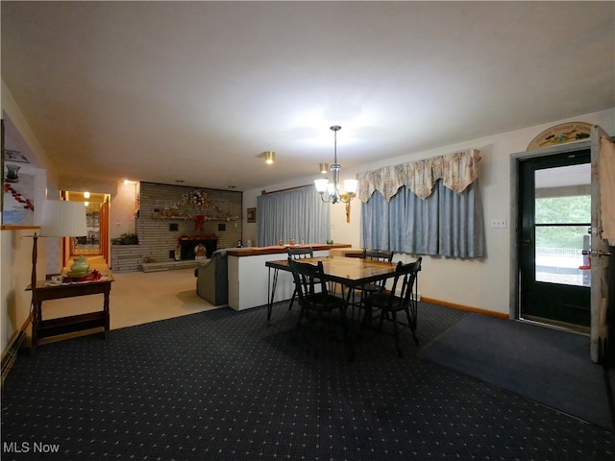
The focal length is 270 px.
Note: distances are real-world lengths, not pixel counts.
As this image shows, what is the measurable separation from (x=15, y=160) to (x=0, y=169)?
7.21 feet

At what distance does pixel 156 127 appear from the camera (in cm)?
298

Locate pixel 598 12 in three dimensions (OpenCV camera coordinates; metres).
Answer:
(1.56, -1.18, 1.43)

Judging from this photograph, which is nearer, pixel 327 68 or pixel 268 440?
pixel 268 440

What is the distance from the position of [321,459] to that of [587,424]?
5.08ft

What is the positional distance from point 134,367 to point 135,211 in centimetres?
610

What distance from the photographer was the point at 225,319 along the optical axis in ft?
10.4

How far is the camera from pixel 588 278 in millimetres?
2836

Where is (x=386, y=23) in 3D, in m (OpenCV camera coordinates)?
(0.44, -1.14, 1.47)

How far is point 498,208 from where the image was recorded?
10.8 feet

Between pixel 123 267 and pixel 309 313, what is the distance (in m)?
5.87

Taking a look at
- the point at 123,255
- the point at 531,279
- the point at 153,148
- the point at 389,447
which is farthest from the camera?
the point at 123,255

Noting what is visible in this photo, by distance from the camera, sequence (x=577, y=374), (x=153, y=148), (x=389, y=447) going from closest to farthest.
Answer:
(x=389, y=447)
(x=577, y=374)
(x=153, y=148)

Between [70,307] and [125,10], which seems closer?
[125,10]

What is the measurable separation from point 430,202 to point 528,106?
1.55 metres

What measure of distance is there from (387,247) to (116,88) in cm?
384

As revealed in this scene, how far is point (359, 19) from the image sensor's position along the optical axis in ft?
4.71

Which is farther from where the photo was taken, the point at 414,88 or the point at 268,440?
the point at 414,88

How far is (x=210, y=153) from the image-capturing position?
4035 mm

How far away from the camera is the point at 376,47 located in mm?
1661

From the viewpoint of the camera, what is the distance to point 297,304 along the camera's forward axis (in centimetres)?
374

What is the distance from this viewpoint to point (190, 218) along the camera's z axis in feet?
24.4

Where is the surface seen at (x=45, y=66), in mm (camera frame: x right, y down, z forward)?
(-1836, -1149, 1861)
